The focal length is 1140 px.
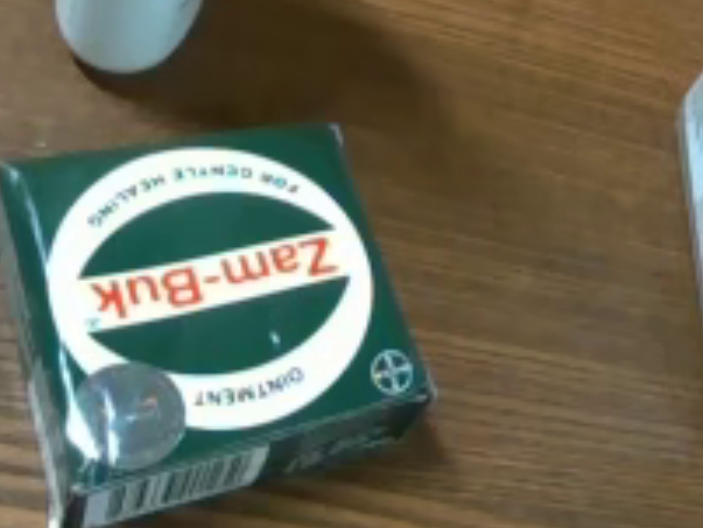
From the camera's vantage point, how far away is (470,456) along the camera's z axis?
0.748ft

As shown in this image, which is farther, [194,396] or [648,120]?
[648,120]

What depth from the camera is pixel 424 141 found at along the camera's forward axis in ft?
0.873

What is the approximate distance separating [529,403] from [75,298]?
97 millimetres

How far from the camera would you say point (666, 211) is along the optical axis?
10.86 inches

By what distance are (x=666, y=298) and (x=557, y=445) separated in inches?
2.00

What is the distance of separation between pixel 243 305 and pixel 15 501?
50 mm

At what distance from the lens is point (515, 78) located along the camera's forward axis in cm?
28.4

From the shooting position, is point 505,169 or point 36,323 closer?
point 36,323

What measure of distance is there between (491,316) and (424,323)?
0.016 m

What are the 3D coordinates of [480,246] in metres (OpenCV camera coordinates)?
(0.030, -0.004, 0.255)

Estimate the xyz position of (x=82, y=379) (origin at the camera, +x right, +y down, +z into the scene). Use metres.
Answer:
(-0.041, 0.018, 0.186)

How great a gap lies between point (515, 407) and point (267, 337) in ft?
0.213

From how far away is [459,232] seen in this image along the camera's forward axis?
0.255 m

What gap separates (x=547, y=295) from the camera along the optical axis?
9.96 inches

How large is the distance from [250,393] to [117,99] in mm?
87

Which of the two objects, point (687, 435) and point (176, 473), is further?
point (687, 435)

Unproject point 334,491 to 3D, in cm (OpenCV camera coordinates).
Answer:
(-0.2, 4.2, 21.7)

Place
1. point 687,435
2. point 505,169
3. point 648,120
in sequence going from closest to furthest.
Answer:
point 687,435, point 505,169, point 648,120

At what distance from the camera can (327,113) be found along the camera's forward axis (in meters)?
0.263

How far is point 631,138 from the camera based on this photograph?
28.6 cm

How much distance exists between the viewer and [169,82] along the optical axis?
0.837ft

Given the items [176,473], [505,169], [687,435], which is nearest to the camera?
[176,473]
